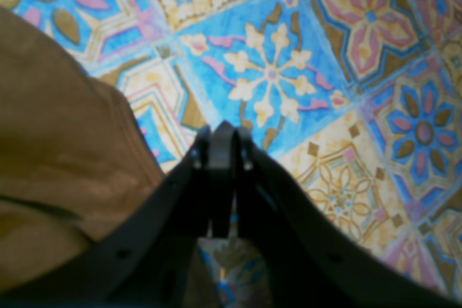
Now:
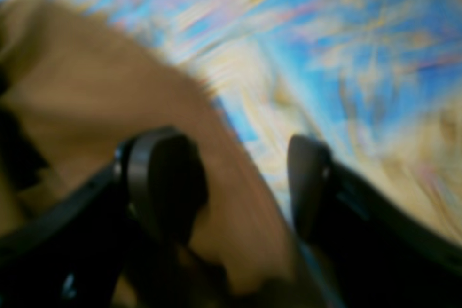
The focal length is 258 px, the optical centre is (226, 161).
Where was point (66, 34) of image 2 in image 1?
out of view
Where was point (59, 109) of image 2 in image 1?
out of view
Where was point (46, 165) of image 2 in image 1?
out of view
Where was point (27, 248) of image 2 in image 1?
on the gripper
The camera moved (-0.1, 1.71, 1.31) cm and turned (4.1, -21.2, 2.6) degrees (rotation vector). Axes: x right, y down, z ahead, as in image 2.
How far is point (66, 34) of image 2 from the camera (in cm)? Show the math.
In image 1: out of view, so can't triangulate
Depth ≈ 13.3 cm
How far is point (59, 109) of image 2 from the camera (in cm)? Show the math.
In image 1: out of view, so can't triangulate
Depth ≈ 12.3 cm
